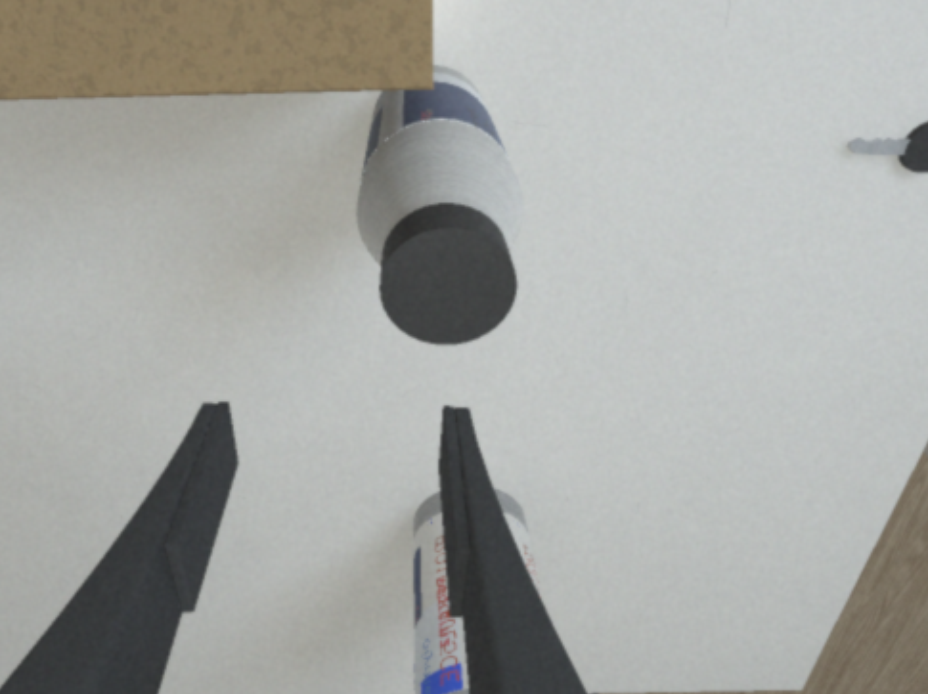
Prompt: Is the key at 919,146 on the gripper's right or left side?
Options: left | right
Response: right

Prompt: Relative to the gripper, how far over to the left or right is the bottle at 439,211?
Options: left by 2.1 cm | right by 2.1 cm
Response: right by 2.1 cm

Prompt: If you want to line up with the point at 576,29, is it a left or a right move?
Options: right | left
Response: right

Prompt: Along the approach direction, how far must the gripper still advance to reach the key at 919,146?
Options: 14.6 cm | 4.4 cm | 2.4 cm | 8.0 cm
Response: 14.6 cm

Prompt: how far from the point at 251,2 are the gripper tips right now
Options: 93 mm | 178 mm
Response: 93 mm

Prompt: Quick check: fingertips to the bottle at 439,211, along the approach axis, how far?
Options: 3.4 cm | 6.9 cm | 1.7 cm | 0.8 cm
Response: 3.4 cm

